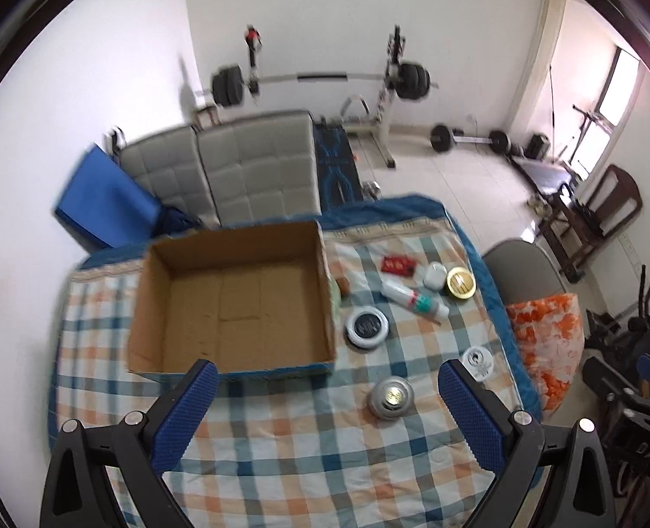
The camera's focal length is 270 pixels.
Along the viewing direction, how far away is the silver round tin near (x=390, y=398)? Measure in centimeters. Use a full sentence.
Relative to the camera, the silver round tin near (x=390, y=398) sits at a depth of 35.1 centimeters.
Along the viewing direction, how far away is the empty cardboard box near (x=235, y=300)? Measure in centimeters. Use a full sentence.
Relative to the camera, the empty cardboard box near (x=235, y=300) sits at a depth of 47.8 centimeters.
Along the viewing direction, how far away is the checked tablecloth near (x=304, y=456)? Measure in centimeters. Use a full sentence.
Relative to the camera, the checked tablecloth near (x=304, y=456) sits at a depth of 32.8 centimeters.
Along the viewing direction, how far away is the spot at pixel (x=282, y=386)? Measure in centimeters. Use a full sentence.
Relative to the camera, the spot at pixel (x=282, y=386) sits at a depth of 39.3 centimeters.
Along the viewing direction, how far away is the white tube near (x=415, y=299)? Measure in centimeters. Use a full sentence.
Relative to the camera, the white tube near (x=415, y=299) sits at a depth of 46.6 centimeters.
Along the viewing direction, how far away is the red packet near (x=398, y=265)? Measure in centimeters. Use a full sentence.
Relative to the camera, the red packet near (x=398, y=265) sits at a depth of 51.7 centimeters.
